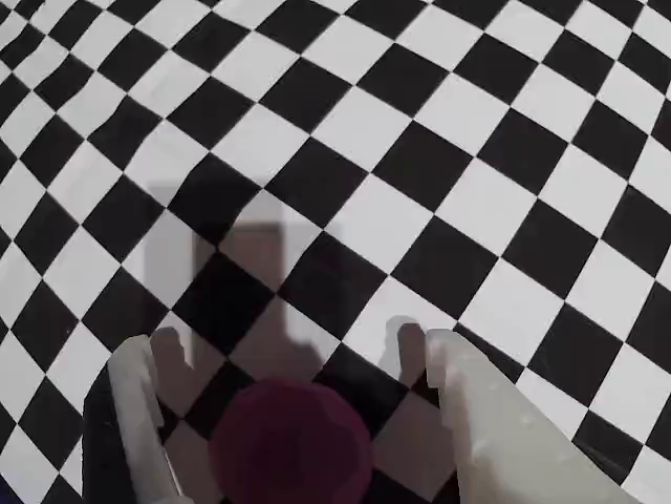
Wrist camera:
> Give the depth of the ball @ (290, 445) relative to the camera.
10.3 centimeters.
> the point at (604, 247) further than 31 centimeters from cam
No.
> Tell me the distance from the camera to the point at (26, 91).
About 16.3 centimeters from the camera.
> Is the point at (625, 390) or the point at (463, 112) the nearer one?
I'd say the point at (625, 390).
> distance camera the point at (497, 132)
15.3 centimeters or so.
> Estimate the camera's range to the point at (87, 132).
Roughly 15.6 centimeters from the viewpoint.
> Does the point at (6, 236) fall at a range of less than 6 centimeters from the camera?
No.
